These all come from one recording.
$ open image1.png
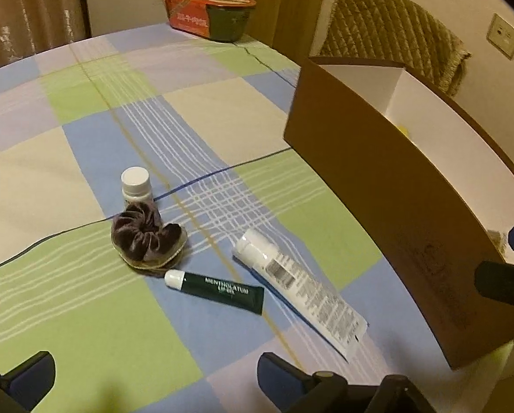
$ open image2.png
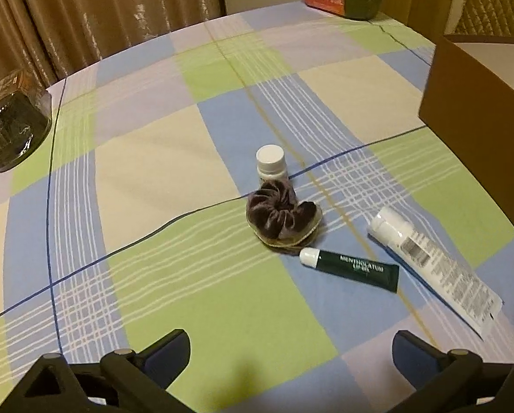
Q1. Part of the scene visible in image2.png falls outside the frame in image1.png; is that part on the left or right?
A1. Left.

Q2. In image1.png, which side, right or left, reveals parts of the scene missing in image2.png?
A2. Right.

